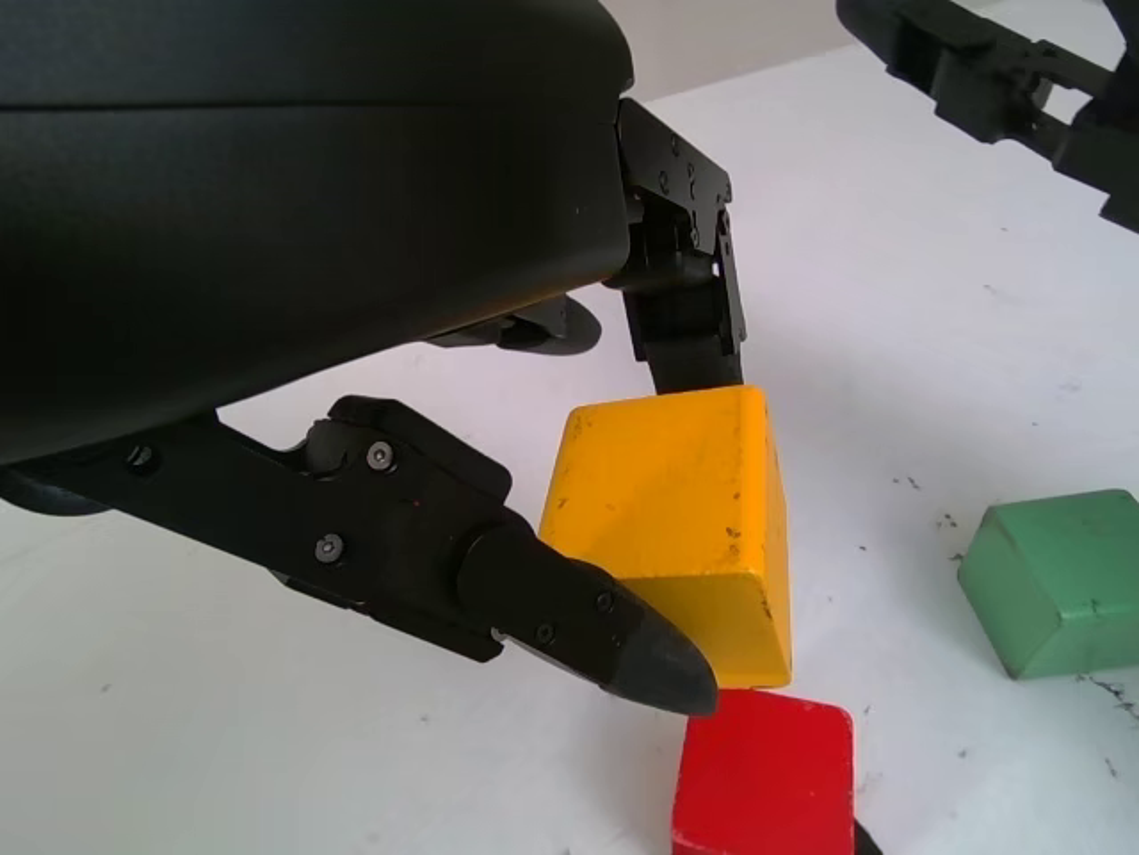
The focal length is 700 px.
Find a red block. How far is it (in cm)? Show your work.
Position in the image: (766, 788)
Opposite edges: (680, 773), (853, 773)
Size in pixels = 853 - 680 = 173 px
True size ≈ 4.8 cm
Distance from the camera = focal length * true size / size in pixels = 700 * 4.8 / 173 = 19.4 cm
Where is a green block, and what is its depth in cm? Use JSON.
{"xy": [1050, 569], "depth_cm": 22.7}
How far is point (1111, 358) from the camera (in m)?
0.350
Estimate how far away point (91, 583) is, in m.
0.342
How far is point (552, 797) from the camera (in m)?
0.254
